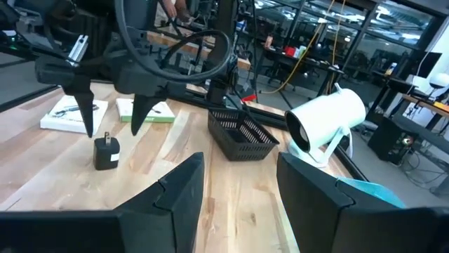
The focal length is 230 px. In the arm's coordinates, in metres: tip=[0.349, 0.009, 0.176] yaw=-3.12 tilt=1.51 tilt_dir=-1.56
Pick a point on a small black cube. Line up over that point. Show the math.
Small black cube: pixel (106, 145)
Going straight down, the gripper lands: below the image
Gap right in the image: about -0.152 m
Gap up in the image: about 0.199 m
Image right, in the arm's axes = (cos(yaw), sin(yaw)) = (cos(-3.12), sin(-3.12)) = (-1.000, -0.022)
Image up, in the arm's axes = (-sin(yaw), cos(yaw)) = (0.022, -1.000)
Move = gap right * image right + gap up * image up = -0.152 * (-1.000, -0.022) + 0.199 * (0.022, -1.000) = (0.156, -0.196) m
Target = tip + move = (0.349, 0.009) + (0.156, -0.196) = (0.505, -0.187) m
Distance to move = sqrt(0.156^2 + (-0.196)^2) = 0.251 m
Already lined up (within 0.02 m)? 0.251 >= 0.02, so no
